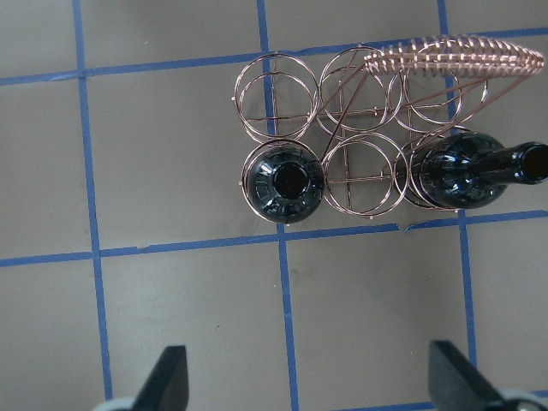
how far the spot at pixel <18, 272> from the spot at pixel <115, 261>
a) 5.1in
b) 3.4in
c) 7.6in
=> a
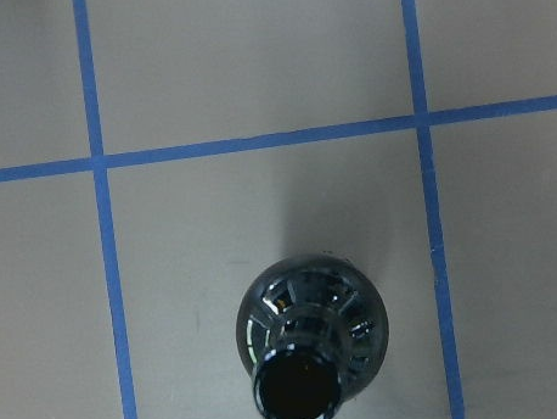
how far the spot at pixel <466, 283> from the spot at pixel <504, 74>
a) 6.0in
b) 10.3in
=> a
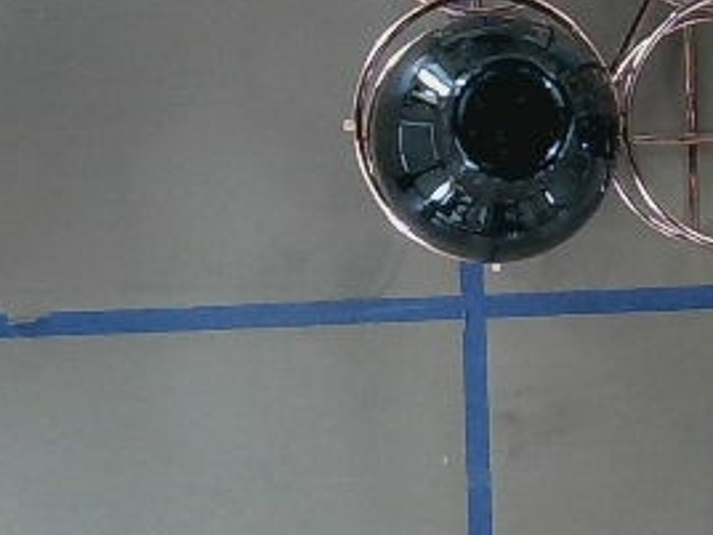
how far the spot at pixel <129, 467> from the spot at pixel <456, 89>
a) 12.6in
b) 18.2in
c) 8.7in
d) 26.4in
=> a
